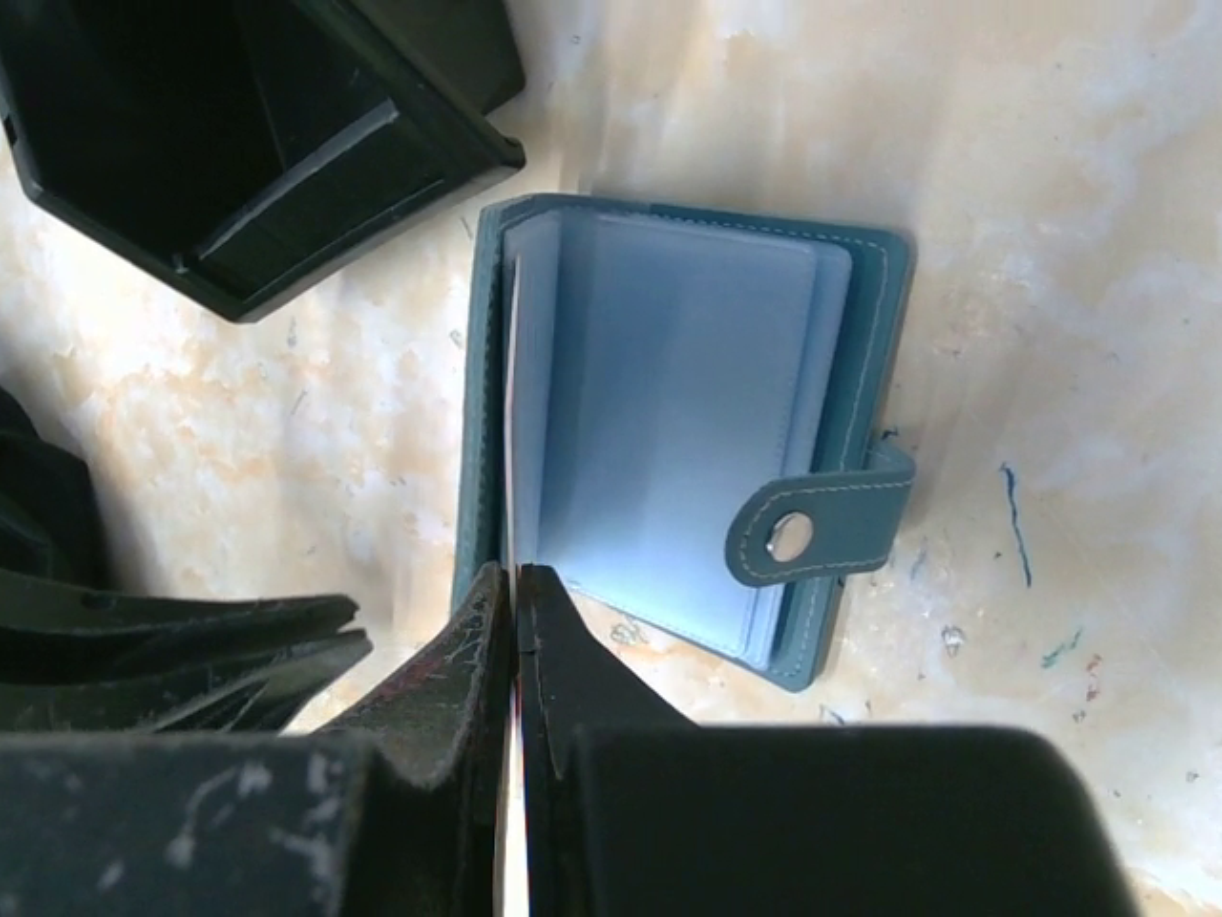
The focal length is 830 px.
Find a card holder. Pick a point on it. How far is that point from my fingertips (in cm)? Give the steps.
Where the fingertips would meet: at (522, 578), depth ≈ 14.9 cm
Card holder: at (697, 323), depth ≈ 17.4 cm
Ahead = object depth - fingertip depth = 17.4 - 14.9 = 2.5 cm
Right of the fingertips ≈ 3.6 cm
Down from the fingertips ≈ -5.0 cm
Straight-line distance = √(ahead² + right² + down²) = √(2.5² + 3.6² + (-5.0)²) = 6.6 cm
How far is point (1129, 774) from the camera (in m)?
0.157
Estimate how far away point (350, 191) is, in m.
0.196
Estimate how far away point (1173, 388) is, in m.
0.139
